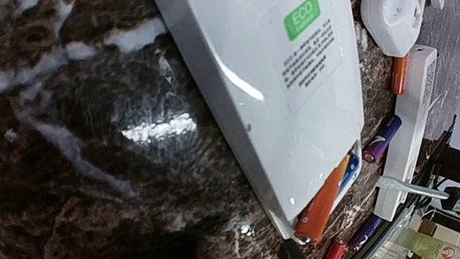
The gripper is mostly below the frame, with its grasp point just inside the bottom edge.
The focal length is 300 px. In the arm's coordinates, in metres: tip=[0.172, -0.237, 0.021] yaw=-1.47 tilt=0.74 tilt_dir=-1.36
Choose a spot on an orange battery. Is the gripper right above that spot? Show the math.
Orange battery: at (312, 224)
Going straight down, the gripper lands at: (220, 236)
Gap right in the image: about 0.030 m
Gap up in the image: about -0.001 m
Image right, in the arm's axes = (cos(yaw), sin(yaw)) = (cos(-1.47), sin(-1.47)) = (0.101, -0.995)
Image up, in the arm's axes = (-sin(yaw), cos(yaw)) = (0.995, 0.101)
Move = gap right * image right + gap up * image up = 0.030 * (0.101, -0.995) + (-0.001) * (0.995, 0.101) = (0.002, -0.030) m
Target = tip + move = (0.172, -0.237) + (0.002, -0.030) = (0.174, -0.267) m
Distance to move = sqrt(0.002^2 + (-0.030)^2) = 0.030 m
Lined up (within 0.02 m)? 0.030 >= 0.02, so no
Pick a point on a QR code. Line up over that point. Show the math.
QR code: at (430, 72)
Going straight down, the gripper lands at: (220, 236)
Gap right in the image: about 0.168 m
Gap up in the image: about 0.034 m
Image right, in the arm's axes = (cos(yaw), sin(yaw)) = (cos(-1.47), sin(-1.47)) = (0.101, -0.995)
Image up, in the arm's axes = (-sin(yaw), cos(yaw)) = (0.995, 0.101)
Move = gap right * image right + gap up * image up = 0.168 * (0.101, -0.995) + 0.034 * (0.995, 0.101) = (0.051, -0.164) m
Target = tip + move = (0.172, -0.237) + (0.051, -0.164) = (0.223, -0.401) m
Distance to move = sqrt(0.051^2 + (-0.164)^2) = 0.172 m
Lined up to begin with (within 0.02 m)? 0.172 >= 0.02, so no
